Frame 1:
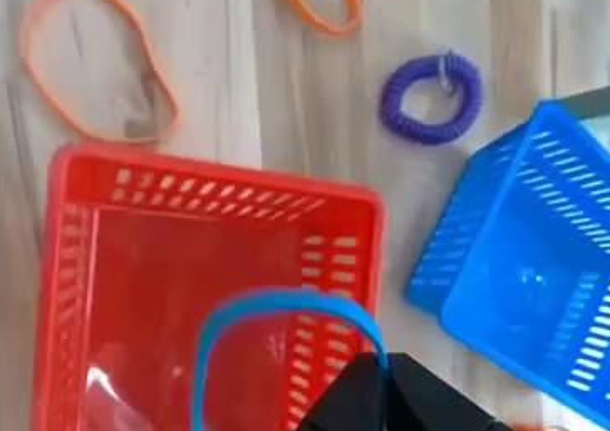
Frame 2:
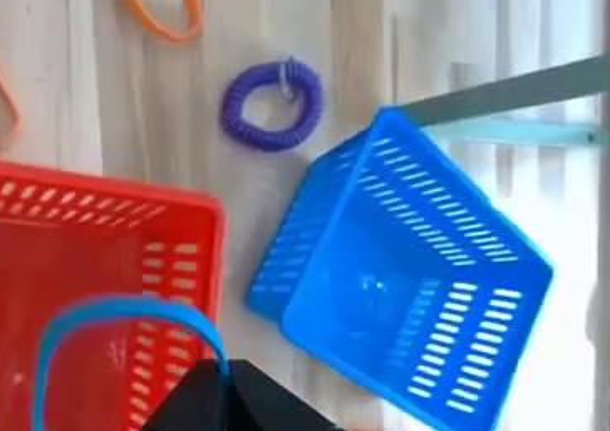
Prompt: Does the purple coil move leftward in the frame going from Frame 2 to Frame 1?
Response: No

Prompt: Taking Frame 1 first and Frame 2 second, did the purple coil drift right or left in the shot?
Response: Left

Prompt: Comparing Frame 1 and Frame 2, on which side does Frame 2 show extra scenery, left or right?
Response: Right

